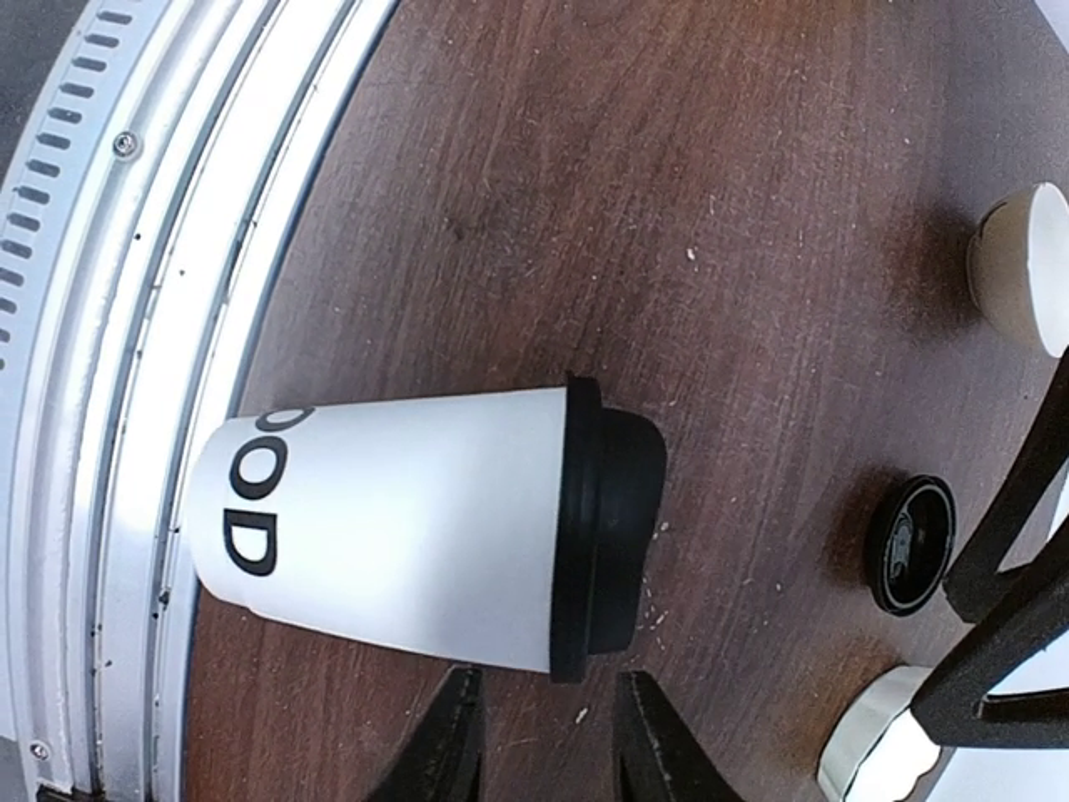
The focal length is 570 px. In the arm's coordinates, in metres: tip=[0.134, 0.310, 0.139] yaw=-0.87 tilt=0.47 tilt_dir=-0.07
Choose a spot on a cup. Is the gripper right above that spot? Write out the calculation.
Cup: at (1019, 249)
Going straight down, the gripper lands at: (511, 635)
Error right in the picture ≈ 0.322 m
Error up in the picture ≈ 0.124 m
Picture right, in the arm's axes = (cos(yaw), sin(yaw)) = (cos(-0.87), sin(-0.87)) = (0.645, -0.764)
Picture up, in the arm's axes = (-sin(yaw), cos(yaw)) = (0.764, 0.645)
Move = error right * picture right + error up * picture up = 0.322 * (0.645, -0.764) + 0.124 * (0.764, 0.645) = (0.302, -0.166) m
Goal = tip + move = (0.134, 0.310) + (0.302, -0.166) = (0.436, 0.144) m
Length of the move = sqrt(0.302^2 + (-0.166)^2) = 0.345 m
Lined up (within 0.02 m)? 0.345 >= 0.02, so no
